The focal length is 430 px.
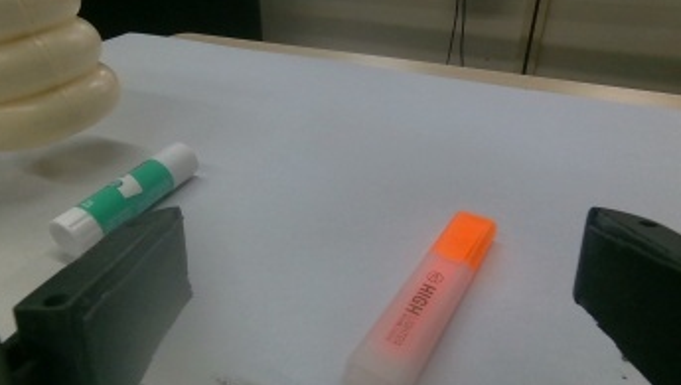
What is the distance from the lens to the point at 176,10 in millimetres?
1266

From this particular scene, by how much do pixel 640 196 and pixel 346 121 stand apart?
21.9cm

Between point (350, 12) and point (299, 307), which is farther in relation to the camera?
point (350, 12)

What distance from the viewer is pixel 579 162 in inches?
11.79

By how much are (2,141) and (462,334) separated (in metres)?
0.284

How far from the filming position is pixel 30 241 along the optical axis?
0.252 meters

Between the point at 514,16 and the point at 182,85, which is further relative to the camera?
the point at 514,16

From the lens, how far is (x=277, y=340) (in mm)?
189

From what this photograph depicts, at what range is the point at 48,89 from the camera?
26.7cm

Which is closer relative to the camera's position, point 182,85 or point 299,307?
point 299,307

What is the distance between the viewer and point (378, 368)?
6.33 inches

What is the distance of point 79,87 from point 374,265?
225 millimetres

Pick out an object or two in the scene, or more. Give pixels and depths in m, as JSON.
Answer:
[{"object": "orange highlighter", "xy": [421, 314], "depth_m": 0.178}, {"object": "cup", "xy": [16, 52], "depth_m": 0.247}]

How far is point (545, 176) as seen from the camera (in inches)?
11.27

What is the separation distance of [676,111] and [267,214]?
0.346 m

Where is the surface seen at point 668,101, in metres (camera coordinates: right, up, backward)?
(0.323, 0.090, -0.420)

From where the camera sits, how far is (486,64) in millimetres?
1479

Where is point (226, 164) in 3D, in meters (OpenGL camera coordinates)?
(-0.085, 0.020, -0.318)
